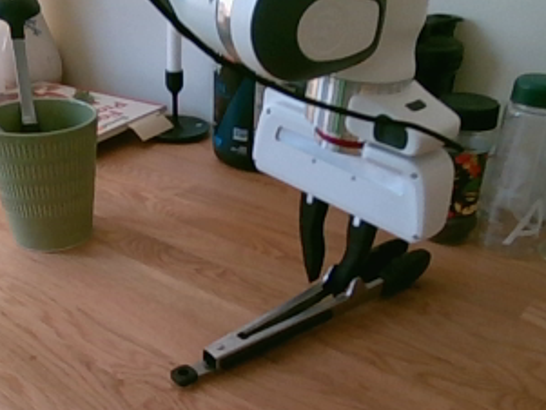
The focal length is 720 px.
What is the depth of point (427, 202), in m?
0.57
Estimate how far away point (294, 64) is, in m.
0.50
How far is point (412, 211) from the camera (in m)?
0.59
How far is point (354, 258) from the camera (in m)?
0.66
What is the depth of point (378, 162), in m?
0.60
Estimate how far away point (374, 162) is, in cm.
60.5
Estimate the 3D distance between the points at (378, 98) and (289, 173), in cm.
13.1
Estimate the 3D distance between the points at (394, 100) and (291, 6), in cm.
13.7
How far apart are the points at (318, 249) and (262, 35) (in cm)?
27.0
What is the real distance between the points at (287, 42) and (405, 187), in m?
0.17
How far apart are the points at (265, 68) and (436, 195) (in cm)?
17.7
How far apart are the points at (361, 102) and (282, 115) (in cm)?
10.8
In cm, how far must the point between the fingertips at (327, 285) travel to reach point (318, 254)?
3.2
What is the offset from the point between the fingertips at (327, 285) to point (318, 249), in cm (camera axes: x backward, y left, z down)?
0.5, 1.0, -3.6
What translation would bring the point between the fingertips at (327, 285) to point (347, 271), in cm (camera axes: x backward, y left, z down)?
4.1, -1.2, -1.4
